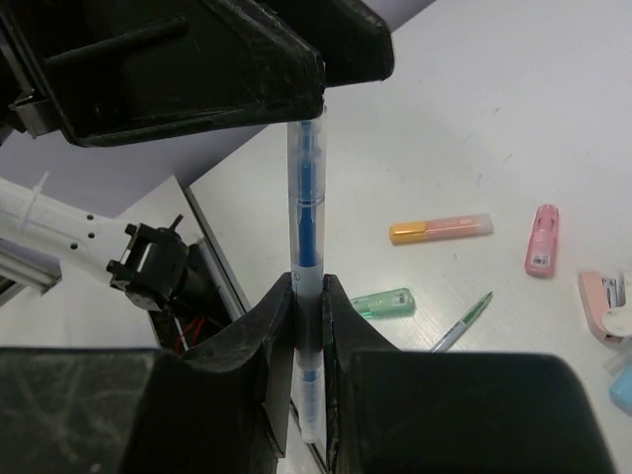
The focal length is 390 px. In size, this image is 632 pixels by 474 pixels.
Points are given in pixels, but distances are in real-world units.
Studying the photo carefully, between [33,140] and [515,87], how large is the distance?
716mm

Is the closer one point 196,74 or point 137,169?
point 196,74

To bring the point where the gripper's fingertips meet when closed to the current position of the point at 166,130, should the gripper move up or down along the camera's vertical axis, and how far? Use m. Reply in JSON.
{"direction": "up", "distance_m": 0.046}

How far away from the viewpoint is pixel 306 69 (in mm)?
78

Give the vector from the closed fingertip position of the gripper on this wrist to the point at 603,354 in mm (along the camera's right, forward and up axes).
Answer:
(255, 193, -88)

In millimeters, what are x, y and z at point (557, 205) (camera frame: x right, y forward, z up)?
(260, 429, 32)

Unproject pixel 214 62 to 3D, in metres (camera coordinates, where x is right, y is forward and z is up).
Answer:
(-0.025, 0.088, 0.039)

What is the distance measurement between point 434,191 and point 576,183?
15.7cm

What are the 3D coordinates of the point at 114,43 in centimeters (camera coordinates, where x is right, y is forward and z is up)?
(-5.6, 10.1, 5.0)

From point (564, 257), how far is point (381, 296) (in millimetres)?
194

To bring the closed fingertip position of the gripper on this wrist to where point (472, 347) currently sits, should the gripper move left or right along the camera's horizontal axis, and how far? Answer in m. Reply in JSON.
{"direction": "right", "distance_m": 0.154}

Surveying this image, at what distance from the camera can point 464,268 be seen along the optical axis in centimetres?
43.1

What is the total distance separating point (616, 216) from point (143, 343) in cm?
60.6

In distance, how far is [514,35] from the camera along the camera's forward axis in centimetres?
59.6

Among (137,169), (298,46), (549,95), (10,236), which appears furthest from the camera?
(137,169)

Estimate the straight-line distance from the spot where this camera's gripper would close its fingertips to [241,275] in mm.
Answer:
417

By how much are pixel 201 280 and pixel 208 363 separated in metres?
0.479

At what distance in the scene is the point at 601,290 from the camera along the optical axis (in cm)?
34.9

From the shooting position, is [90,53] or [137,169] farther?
[137,169]

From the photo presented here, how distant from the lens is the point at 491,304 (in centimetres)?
40.1

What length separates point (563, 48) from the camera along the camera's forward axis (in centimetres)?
54.4

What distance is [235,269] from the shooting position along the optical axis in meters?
0.559

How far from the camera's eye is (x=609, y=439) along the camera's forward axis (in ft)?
1.020

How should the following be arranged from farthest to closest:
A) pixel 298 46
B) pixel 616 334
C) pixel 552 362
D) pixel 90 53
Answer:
pixel 616 334, pixel 90 53, pixel 298 46, pixel 552 362

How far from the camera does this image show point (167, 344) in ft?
1.734

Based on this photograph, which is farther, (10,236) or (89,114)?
(10,236)
